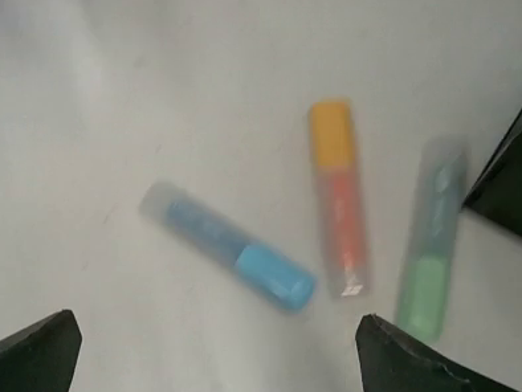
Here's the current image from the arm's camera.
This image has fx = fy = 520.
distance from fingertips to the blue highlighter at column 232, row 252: 0.163 meters
